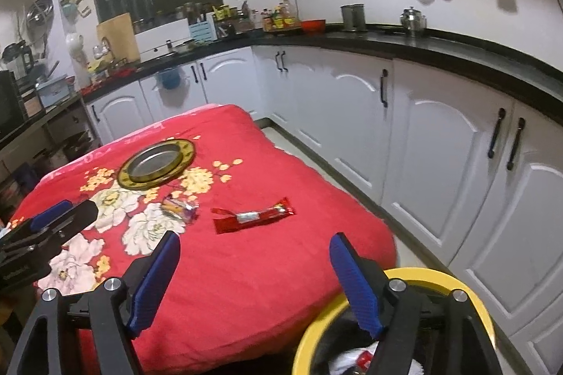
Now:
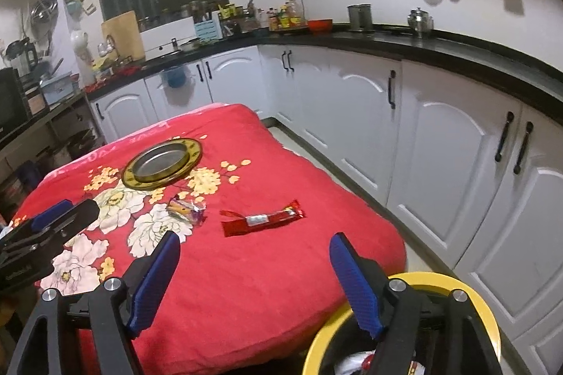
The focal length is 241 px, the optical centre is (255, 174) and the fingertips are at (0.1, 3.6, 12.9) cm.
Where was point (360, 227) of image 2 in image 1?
[350, 224]
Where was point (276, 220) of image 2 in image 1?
[266, 217]
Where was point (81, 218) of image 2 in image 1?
[79, 219]
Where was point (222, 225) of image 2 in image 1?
[214, 222]
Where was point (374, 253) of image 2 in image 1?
[365, 250]
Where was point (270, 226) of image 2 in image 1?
[260, 223]
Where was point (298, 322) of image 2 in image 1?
[288, 317]
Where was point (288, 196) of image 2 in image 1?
[279, 194]
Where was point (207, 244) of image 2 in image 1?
[199, 241]
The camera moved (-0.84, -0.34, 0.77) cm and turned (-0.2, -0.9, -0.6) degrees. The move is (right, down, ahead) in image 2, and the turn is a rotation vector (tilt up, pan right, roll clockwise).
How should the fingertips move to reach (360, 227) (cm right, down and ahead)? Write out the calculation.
In image 1: (350, 224)
Lens distortion: small
With the camera's turn undone = (350, 224) rotated by (0.2, 0.9, 0.6) degrees = (354, 224)
Shift in x = 354 − 360 = -6 px, too small to triangulate
Estimated depth ≈ 29.0 cm
Right of the camera ≈ 13.8 cm
Down from the camera ≈ 6.9 cm
From the fingertips = (right, down, depth) − fingertips = (13.8, 6.9, 29.0) − (0.1, 3.6, 12.9) = (13.7, 3.3, 16.1) cm
If I closed now, would that point be between the fingertips? no
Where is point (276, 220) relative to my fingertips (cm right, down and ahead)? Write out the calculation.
In image 1: (266, 217)
Lens distortion: small
With the camera's turn undone = (266, 217) rotated by (0.2, 0.9, 0.6) degrees = (269, 216)
Shift in x = 269 − 276 = -7 px, too small to triangulate
Estimated depth ≈ 31.6 cm
Right of the camera = (x − centre x) × depth ÷ focal length = (276 − 255) × 31.6 ÷ 241 = 2.8 cm
Down from the camera = (y − centre y) × depth ÷ focal length = (220 − 174) × 31.6 ÷ 241 = 6.0 cm
From the fingertips = (right, down, depth) − fingertips = (2.8, 6.0, 31.6) − (0.1, 3.6, 12.9) = (2.7, 2.4, 18.7) cm
If I closed now, would that point be between the fingertips? no
